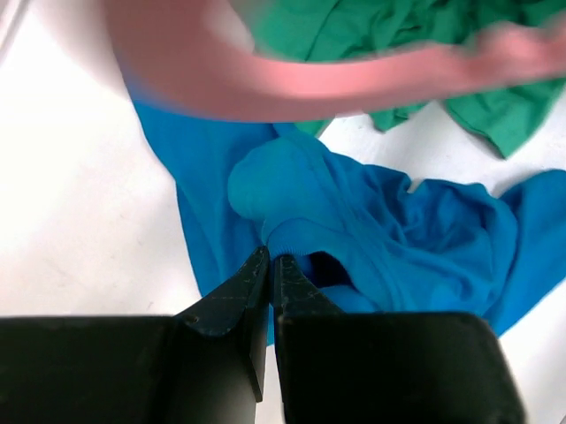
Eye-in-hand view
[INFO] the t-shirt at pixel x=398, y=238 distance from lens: 0.306 m.
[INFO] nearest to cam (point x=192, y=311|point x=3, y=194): Point x=192, y=311.
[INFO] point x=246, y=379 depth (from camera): 0.072 m.
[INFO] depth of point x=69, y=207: 0.369 m.
